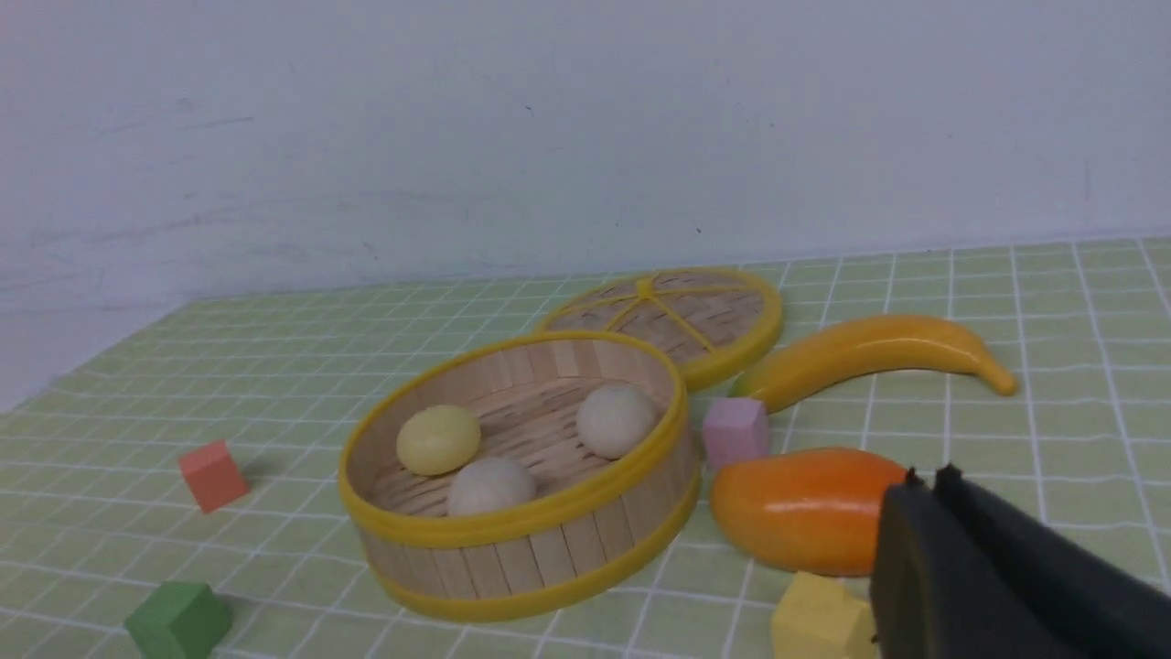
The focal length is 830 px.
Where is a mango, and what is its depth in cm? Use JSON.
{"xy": [796, 507], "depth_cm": 42.6}
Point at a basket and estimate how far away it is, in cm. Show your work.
Location: (513, 532)
Edges: (360, 537), (689, 416)
Span in the image = √((689 − 360)² + (537 − 416)²) = 351 px
True span ≈ 20.4 cm
Distance = focal length × true span / span in the image = 830 × 20.4 / 351 = 48.2 cm
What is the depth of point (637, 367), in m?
0.579
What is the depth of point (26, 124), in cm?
107.4
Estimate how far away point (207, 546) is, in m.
0.606
